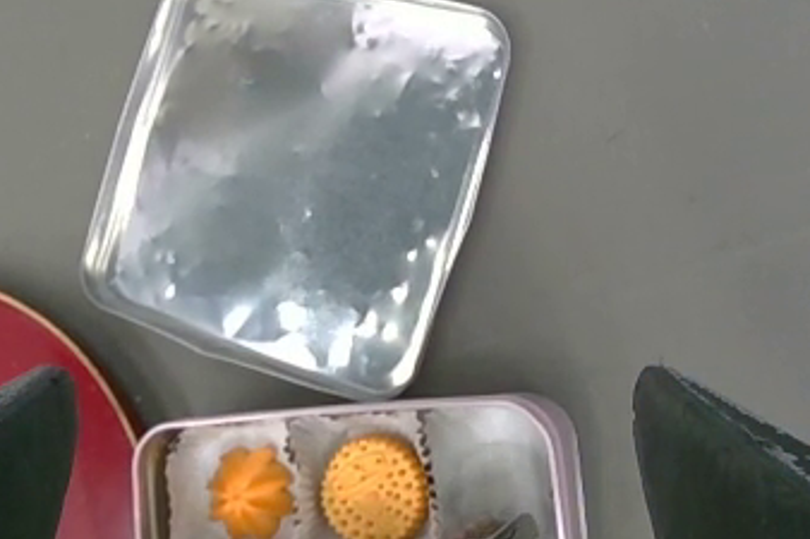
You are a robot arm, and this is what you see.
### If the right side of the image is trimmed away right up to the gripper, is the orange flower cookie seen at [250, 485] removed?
no

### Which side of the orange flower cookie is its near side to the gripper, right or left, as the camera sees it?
right

